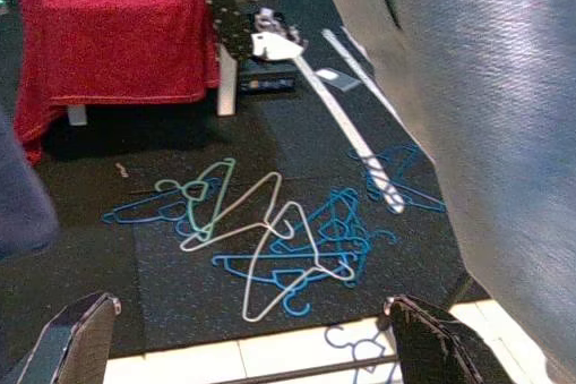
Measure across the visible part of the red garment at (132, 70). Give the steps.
True size ≈ 46.7 cm
Endpoints: (22, 70), (217, 70)
Apparent size = 217 − 22 = 195 px
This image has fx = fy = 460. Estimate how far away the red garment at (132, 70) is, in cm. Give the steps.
Distance from the camera = focal length × true size / apparent size = 460 × 46.7 / 195 = 110.2 cm
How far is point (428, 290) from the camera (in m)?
1.024
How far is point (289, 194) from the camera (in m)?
1.210
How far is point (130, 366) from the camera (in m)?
0.864
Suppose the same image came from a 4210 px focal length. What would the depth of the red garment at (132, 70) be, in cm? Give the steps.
Distance from the camera = focal length × true size / apparent size = 4210 × 46.7 / 195 = 1008.2 cm
